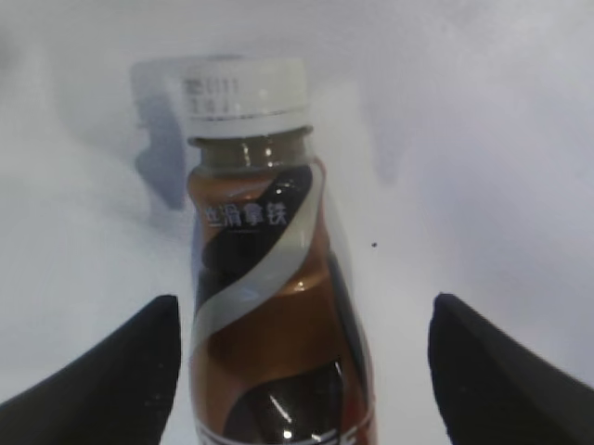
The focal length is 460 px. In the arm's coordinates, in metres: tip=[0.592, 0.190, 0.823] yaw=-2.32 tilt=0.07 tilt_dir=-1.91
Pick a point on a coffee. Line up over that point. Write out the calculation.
Coffee: pixel (270, 307)
Where the gripper would land: (306, 327)
Offset right in the picture ≈ -0.009 m
Offset up in the picture ≈ 0.007 m
Picture right, in the arm's axes = (cos(yaw), sin(yaw)) = (cos(-2.32), sin(-2.32)) = (-0.681, -0.732)
Picture up, in the arm's axes = (-sin(yaw), cos(yaw)) = (0.732, -0.681)
Move = offset right × picture right + offset up × picture up = -0.009 × (-0.681, -0.732) + 0.007 × (0.732, -0.681) = (0.011, 0.002) m
Target = tip + move = (0.592, 0.190) + (0.011, 0.002) = (0.603, 0.192) m
Length of the move = √(0.011² + 0.002²) = 0.011 m
Already lined up (within 0.02 m)? 0.011 < 0.02, so yes
